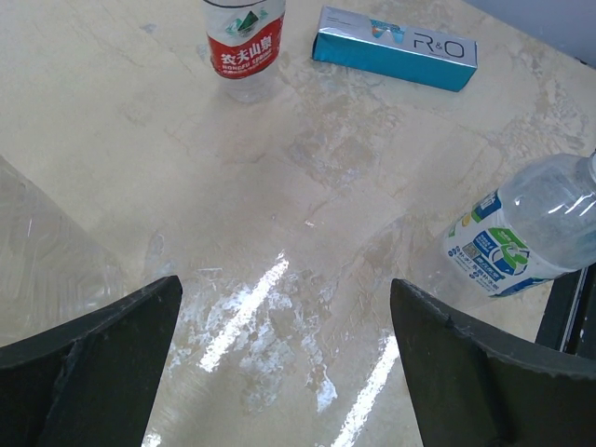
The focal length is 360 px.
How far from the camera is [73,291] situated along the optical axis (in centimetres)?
20.9

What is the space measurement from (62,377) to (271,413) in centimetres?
23.2

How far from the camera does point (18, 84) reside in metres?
0.366

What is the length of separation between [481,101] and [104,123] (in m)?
0.431

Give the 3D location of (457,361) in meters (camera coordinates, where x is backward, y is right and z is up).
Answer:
(-0.087, 0.037, -0.033)

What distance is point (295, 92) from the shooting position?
1.347 feet

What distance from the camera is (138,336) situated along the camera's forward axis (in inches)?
4.24

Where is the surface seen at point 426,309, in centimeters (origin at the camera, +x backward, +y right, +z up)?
(-10.9, 3.7, -2.5)

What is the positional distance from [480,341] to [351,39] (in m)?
0.399

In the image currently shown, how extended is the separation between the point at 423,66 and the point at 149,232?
1.148ft

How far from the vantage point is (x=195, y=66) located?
16.02 inches

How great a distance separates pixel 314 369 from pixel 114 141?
0.285m

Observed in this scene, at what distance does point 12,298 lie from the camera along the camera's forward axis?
156 millimetres

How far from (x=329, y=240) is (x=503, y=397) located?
0.272 metres

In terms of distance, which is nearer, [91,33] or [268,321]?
[268,321]

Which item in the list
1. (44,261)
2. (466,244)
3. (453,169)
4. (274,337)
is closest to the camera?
(44,261)

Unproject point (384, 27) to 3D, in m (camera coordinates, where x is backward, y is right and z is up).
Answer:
(-0.417, 0.093, 0.230)

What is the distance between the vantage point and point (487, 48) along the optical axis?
48.8cm

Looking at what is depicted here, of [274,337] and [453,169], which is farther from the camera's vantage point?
[453,169]

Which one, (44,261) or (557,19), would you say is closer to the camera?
(44,261)

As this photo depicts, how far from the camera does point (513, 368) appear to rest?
66 millimetres

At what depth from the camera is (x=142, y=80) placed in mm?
389

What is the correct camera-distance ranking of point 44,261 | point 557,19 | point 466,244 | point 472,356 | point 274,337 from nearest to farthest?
point 472,356 → point 44,261 → point 466,244 → point 274,337 → point 557,19
